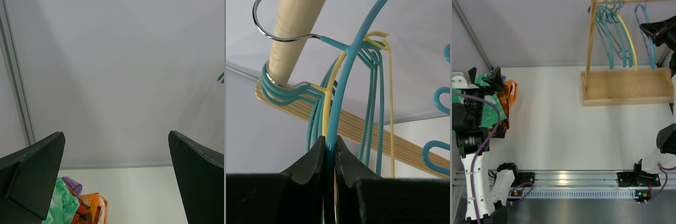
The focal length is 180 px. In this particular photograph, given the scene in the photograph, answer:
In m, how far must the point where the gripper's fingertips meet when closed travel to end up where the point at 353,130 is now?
0.21

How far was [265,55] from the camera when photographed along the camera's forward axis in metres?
0.69

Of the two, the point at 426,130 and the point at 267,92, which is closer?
the point at 267,92

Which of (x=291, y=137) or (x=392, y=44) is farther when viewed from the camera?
(x=291, y=137)

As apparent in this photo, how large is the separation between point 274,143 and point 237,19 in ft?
1.96

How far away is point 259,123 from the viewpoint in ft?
3.02

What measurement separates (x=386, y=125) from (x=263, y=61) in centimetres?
65.7

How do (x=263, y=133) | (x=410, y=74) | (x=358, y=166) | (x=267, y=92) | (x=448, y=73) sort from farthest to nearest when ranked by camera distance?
(x=263, y=133) > (x=410, y=74) > (x=448, y=73) > (x=267, y=92) > (x=358, y=166)

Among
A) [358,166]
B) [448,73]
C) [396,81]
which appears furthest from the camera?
[396,81]

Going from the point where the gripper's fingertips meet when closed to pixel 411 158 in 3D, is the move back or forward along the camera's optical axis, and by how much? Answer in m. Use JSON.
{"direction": "forward", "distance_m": 0.248}

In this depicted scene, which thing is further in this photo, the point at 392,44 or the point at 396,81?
the point at 396,81

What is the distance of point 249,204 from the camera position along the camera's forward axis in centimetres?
3.0

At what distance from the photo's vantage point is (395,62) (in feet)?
1.65

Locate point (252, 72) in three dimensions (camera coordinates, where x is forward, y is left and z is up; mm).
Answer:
(899, 426, 196)

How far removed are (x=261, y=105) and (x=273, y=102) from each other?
2.359ft

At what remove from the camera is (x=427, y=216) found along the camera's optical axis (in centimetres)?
2.9

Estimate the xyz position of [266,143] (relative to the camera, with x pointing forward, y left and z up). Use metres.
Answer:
(0.922, 0.363, -0.163)

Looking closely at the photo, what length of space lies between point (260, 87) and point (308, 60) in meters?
0.36

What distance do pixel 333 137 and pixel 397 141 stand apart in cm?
30.0

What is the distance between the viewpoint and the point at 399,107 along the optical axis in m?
0.76

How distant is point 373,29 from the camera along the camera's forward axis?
41.3 cm

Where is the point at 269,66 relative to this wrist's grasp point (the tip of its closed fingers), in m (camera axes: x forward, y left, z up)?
(0.055, 0.070, 0.072)

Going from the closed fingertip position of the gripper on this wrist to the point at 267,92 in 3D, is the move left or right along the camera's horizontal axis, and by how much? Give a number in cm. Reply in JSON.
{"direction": "left", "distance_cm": 9.7}

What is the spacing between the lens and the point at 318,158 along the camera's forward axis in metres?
0.10

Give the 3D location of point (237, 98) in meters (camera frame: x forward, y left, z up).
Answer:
(0.895, 0.500, 0.066)

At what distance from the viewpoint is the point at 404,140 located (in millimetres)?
398

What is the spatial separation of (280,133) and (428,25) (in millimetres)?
815
